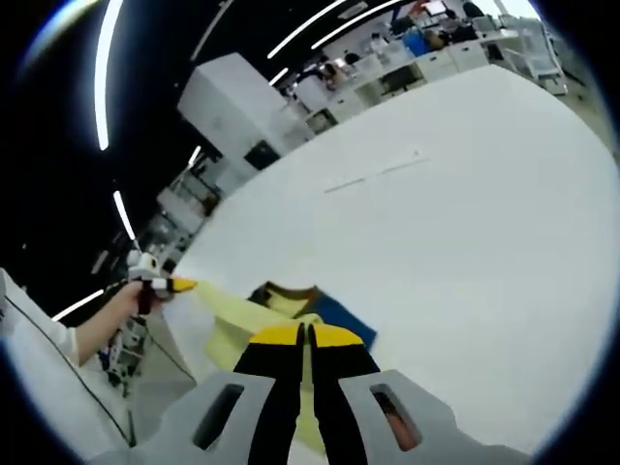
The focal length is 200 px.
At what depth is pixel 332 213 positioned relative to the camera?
0.445 meters

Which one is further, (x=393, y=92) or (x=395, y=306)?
(x=393, y=92)

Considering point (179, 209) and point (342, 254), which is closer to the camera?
point (342, 254)

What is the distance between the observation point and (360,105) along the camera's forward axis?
1926mm

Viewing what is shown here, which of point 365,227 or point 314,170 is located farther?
point 314,170

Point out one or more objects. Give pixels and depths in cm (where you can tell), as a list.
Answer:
- white sleeve (61,337)
- garment (263,310)
- tabletop (465,232): 20.2 cm

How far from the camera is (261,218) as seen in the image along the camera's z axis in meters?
0.754

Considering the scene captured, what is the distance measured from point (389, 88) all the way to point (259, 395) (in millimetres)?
3421

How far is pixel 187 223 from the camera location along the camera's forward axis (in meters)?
6.533

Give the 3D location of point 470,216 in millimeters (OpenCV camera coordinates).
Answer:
(216, -22, 208)

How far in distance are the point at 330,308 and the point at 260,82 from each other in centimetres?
367.7

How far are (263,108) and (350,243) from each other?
10.238 feet

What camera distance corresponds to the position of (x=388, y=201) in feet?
1.122

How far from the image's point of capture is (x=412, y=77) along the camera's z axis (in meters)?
2.018

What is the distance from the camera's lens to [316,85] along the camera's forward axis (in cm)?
195.8

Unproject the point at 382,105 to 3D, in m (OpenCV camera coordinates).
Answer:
(0.338, -0.574, 0.749)

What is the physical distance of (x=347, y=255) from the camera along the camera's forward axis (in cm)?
33.0

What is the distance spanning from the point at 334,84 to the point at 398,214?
4.572m
